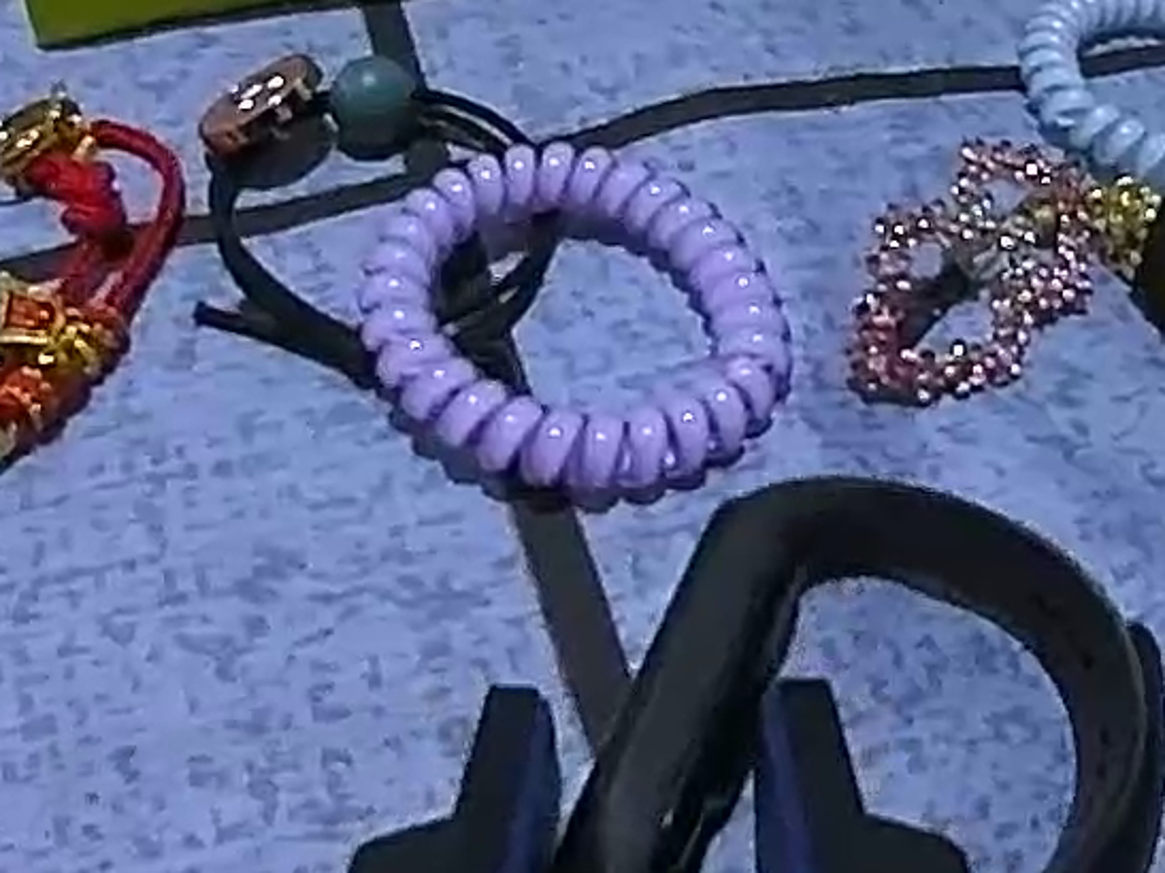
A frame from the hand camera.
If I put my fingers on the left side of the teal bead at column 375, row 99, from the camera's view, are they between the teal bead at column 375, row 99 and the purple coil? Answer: No
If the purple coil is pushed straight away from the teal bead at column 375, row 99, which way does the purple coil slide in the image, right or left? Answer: Right
